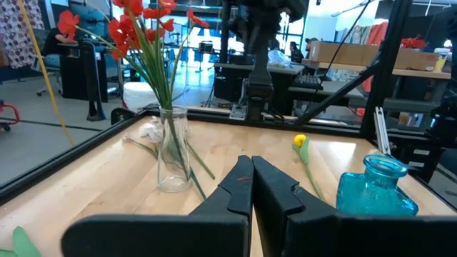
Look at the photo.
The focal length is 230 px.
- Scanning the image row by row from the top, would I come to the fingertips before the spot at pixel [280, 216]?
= yes
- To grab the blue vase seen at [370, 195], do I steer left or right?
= right
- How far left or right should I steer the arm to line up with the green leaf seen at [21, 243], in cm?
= left 26.1
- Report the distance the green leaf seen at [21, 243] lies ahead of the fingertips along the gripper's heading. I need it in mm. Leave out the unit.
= 115
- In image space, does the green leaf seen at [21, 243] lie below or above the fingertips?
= below
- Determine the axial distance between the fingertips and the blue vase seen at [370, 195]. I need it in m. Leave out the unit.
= 0.126
